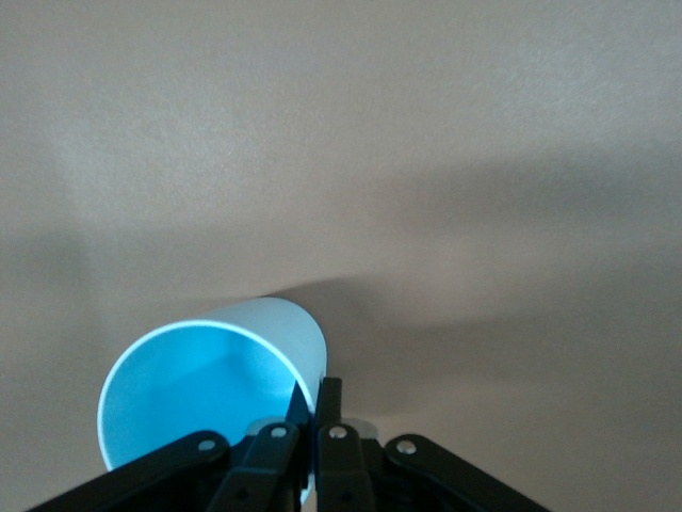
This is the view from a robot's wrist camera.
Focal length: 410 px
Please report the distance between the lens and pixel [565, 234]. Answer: 193 mm.
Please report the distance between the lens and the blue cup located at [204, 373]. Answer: 189 mm.
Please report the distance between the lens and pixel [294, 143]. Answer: 193 mm.
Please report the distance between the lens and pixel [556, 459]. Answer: 220 mm.
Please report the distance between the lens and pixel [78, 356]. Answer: 227 mm.
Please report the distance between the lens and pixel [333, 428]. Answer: 121 mm.
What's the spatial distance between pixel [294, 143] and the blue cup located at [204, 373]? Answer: 114 mm.
